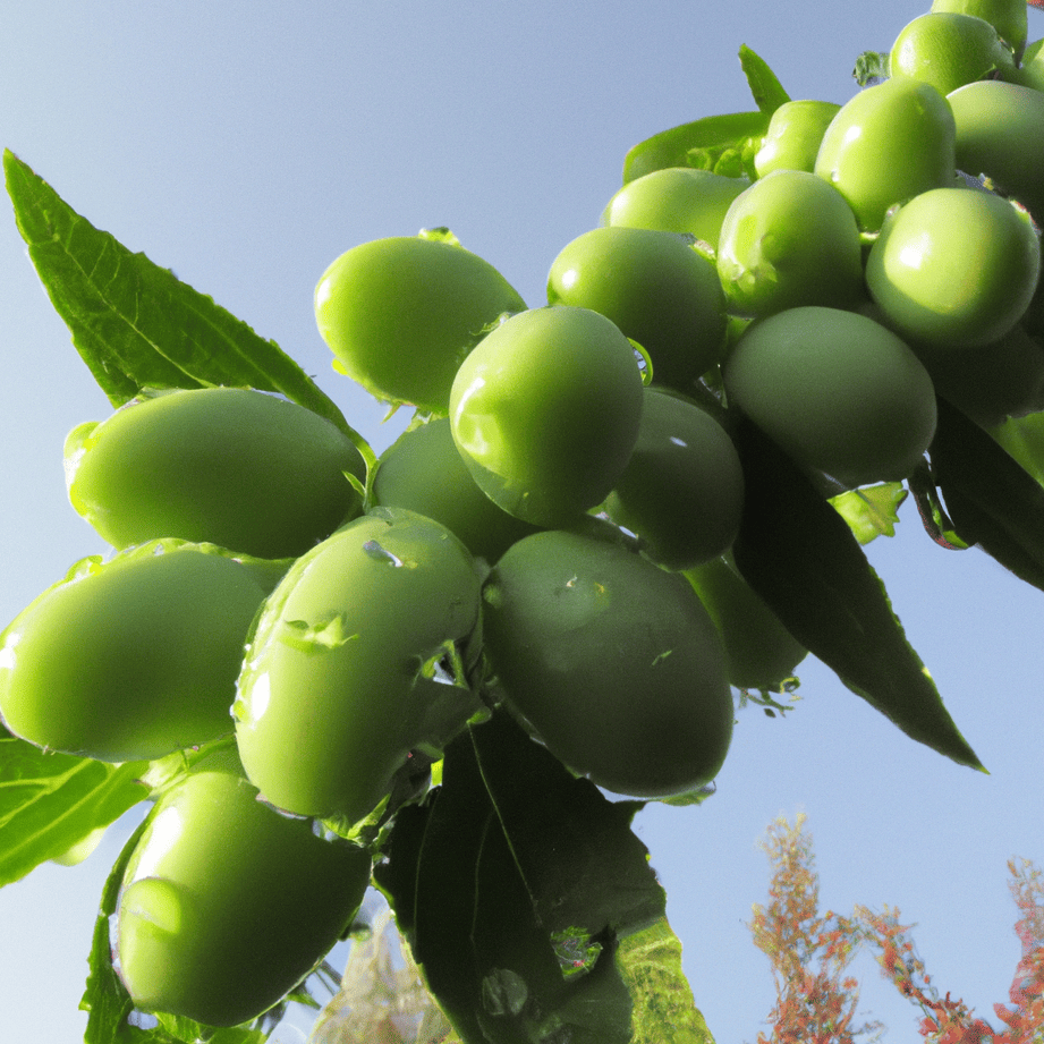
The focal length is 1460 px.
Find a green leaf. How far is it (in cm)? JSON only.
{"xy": [831, 594], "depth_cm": 13.5}
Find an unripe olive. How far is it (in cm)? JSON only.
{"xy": [214, 472], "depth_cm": 12.0}
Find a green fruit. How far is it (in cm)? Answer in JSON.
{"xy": [358, 664], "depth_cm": 10.1}
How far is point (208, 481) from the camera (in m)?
0.120
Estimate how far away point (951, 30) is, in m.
0.175
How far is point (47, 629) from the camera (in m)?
0.107
